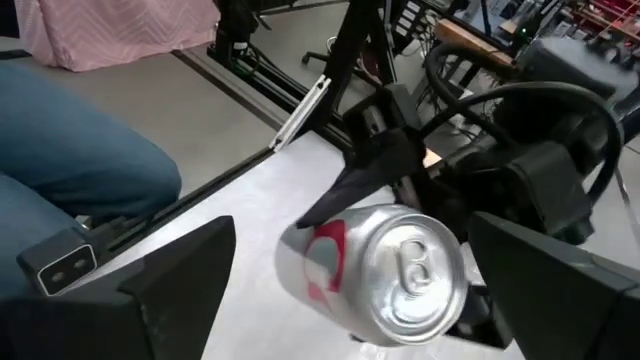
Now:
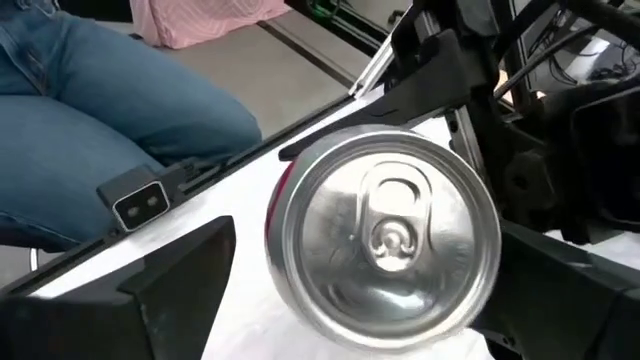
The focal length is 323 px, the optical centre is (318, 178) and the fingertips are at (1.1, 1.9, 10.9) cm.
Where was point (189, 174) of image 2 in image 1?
[117, 233]
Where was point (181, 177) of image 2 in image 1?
[109, 236]
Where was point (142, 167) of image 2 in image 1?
[69, 230]
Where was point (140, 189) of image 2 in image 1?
[69, 253]
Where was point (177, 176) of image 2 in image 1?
[105, 236]
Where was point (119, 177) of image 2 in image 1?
[42, 243]
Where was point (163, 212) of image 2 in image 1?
[90, 272]
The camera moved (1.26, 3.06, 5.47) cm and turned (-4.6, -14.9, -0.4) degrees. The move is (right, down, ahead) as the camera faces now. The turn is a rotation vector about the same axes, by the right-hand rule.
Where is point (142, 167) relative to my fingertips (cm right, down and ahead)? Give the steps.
Match in image 1: (69, 230)
Lens distortion: small
Without the rotation = (69, 230) rotated by (4.6, 14.9, 0.4) degrees = (184, 197)
Parallax in x = 184 − 142 = 42 px
Pixels from centre = 184 − 318 = -134 px
Depth = (focal length × move right − pixels from centre × move ahead) / parallax = (323 × 1.26 − (-134) × 5.47) / 42 = (406.98 − (-732.98)) / 42 = 1139.96 / 42 = 27.1 cm
Right of the camera ≈ -14.9 cm
Down from the camera ≈ -1.0 cm
From the fingertips = (right, down, depth) − fingertips = (-14.9, -1.0, 27.1) − (1.1, 1.9, 10.9) = (-16.0, -2.9, 16.2) cm
Between the fingers? no
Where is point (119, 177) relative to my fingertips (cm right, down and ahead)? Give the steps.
Match in image 1: (42, 243)
Lens distortion: small
Without the rotation = (42, 243) rotated by (4.6, 14.9, 0.4) degrees = (165, 207)
Parallax in x = 165 − 119 = 46 px
Pixels from centre = 165 − 318 = -153 px
Depth = (focal length × move right − pixels from centre × move ahead) / parallax = (323 × 1.26 − (-153) × 5.47) / 46 = (406.98 − (-836.91)) / 46 = 1243.89 / 46 = 27.0 cm
Right of the camera ≈ -16.8 cm
Down from the camera ≈ -0.1 cm
From the fingertips = (right, down, depth) − fingertips = (-16.8, -0.1, 27.0) − (1.1, 1.9, 10.9) = (-17.9, -2.0, 16.1) cm
Between the fingers? no
